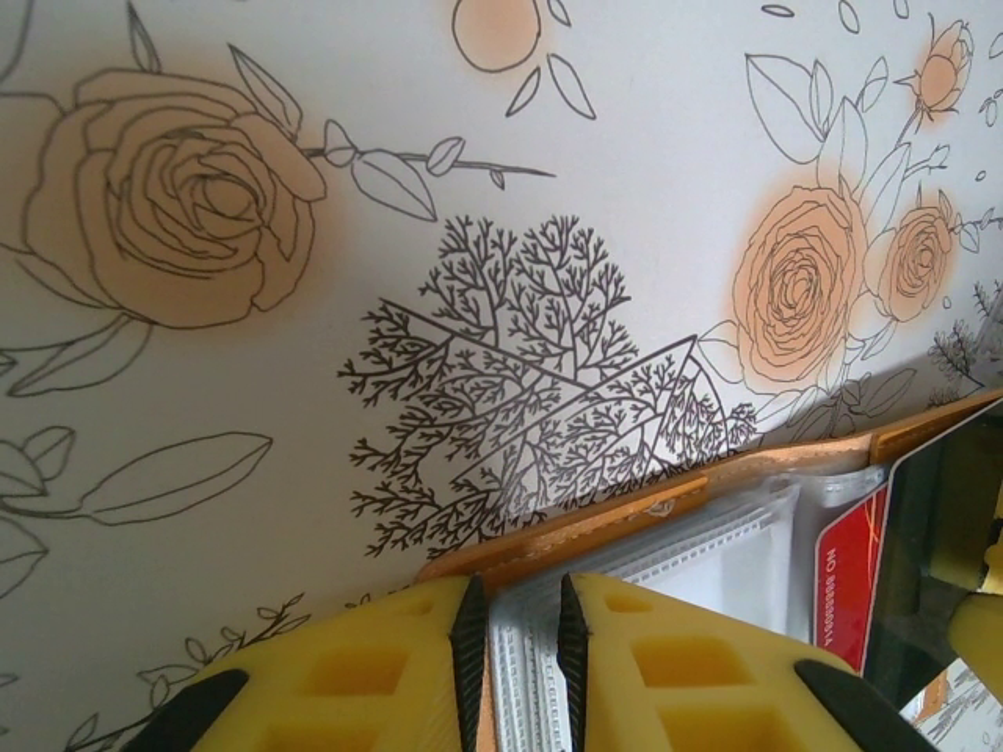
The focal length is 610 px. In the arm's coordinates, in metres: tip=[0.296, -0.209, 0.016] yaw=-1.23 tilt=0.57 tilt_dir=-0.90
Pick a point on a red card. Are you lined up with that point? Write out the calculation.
Red card: at (848, 549)
Where the gripper would land: (518, 600)
Offset right in the image: about 0.077 m
Offset up in the image: about -0.013 m (measured parallel to the ground, though from here the point appears above the landing spot)
Image right, in the arm's axes = (cos(yaw), sin(yaw)) = (cos(-1.23), sin(-1.23)) = (0.334, -0.942)
Image up, in the arm's axes = (-sin(yaw), cos(yaw)) = (0.942, 0.334)
Move = offset right * image right + offset up * image up = 0.077 * (0.334, -0.942) + (-0.013) * (0.942, 0.334) = (0.013, -0.077) m
Target = tip + move = (0.296, -0.209) + (0.013, -0.077) = (0.309, -0.286) m
Distance to move = sqrt(0.013^2 + (-0.077)^2) = 0.078 m
Lined up (within 0.02 m)? 0.078 >= 0.02, so no
